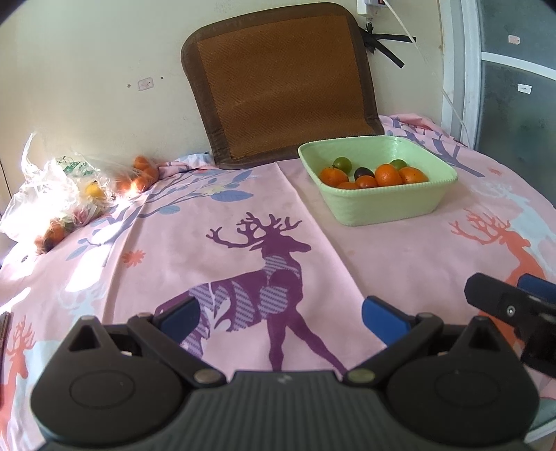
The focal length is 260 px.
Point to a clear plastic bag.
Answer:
(59,187)

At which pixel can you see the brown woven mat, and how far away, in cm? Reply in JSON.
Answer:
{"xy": [281, 87], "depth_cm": 45.9}

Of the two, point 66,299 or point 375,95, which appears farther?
point 375,95

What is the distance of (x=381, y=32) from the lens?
0.42m

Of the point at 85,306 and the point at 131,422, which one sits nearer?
the point at 131,422

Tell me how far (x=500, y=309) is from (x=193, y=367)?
0.431 ft

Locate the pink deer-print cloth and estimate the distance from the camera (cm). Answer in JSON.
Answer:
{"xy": [243, 243], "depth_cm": 26.7}

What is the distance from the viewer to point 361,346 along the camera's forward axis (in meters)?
0.17

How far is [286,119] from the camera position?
0.50 meters

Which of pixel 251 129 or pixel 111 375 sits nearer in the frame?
pixel 111 375

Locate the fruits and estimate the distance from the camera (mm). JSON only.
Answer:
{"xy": [374, 175], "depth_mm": 290}

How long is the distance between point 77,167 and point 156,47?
28.7cm

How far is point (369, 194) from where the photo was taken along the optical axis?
0.735 ft

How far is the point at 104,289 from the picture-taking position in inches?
9.07

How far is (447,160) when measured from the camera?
396 mm

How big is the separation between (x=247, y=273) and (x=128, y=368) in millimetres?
176

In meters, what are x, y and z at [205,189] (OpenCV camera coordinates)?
(-0.125, -0.078, 0.394)

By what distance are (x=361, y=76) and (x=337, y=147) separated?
0.864ft

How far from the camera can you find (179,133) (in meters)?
0.48

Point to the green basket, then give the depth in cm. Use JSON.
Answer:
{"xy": [382, 205], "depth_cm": 24.0}

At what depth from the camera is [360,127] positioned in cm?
52.3

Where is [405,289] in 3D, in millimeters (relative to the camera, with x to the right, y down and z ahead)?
(101, 42, 197)
